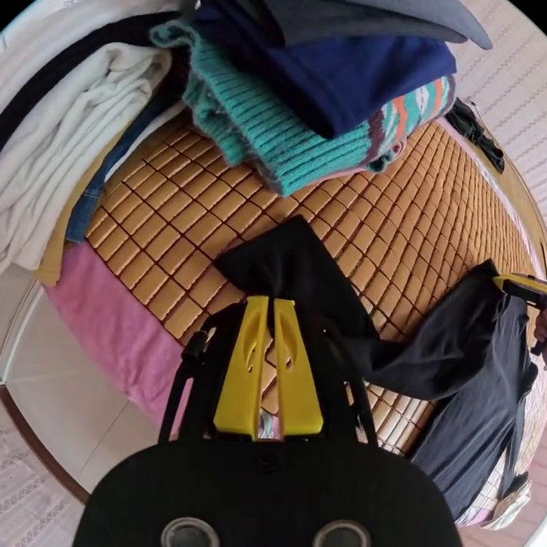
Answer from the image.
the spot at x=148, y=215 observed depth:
8.5 inches
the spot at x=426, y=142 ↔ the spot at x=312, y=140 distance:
18.3 inches
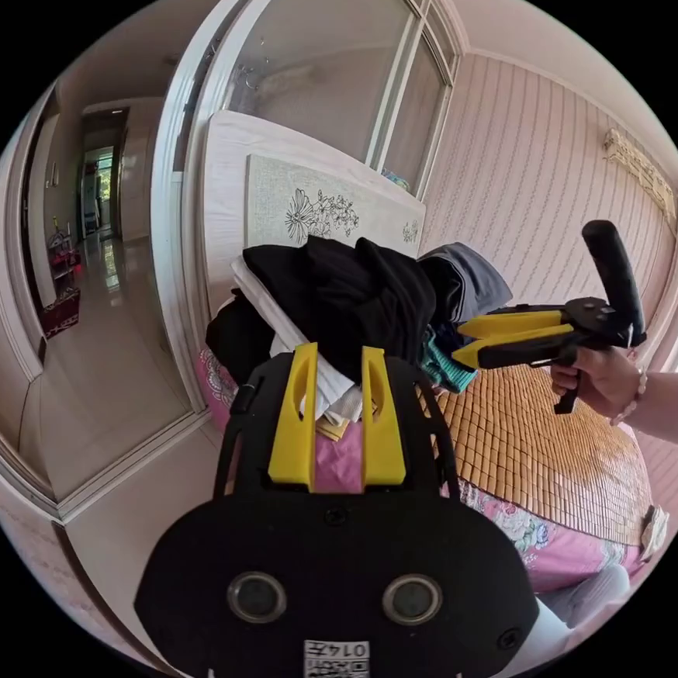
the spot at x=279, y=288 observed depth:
9.7 inches
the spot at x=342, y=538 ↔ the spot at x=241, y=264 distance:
12.4 inches
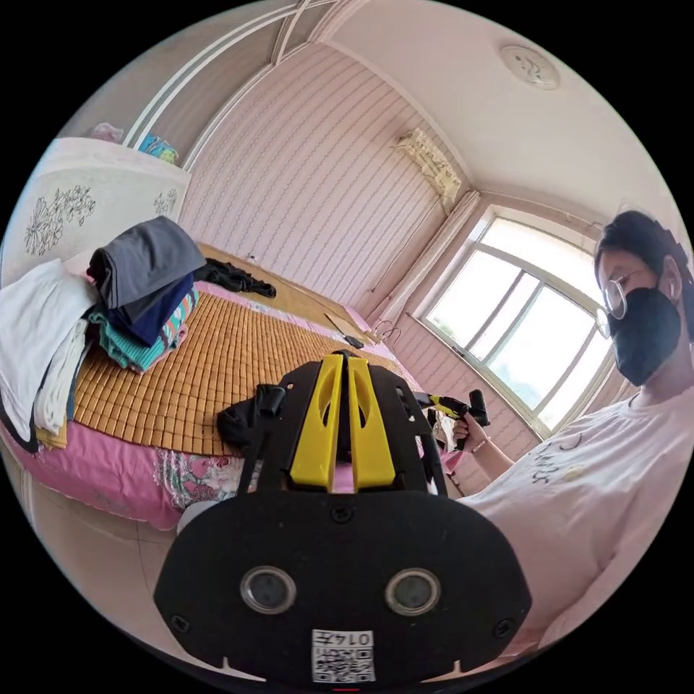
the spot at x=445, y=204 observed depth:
84.7 inches
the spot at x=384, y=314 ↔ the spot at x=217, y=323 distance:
85.0 inches
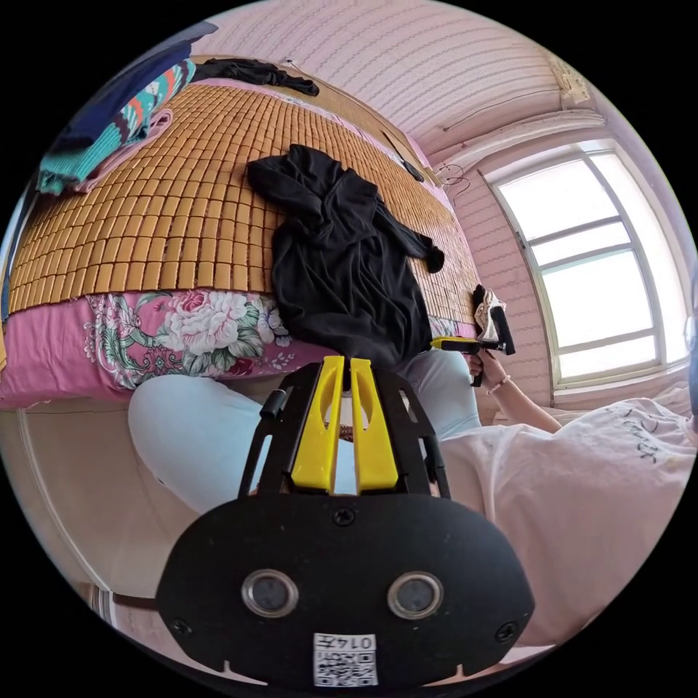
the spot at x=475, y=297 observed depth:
37.4 inches
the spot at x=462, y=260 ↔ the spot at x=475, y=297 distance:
10.9 inches
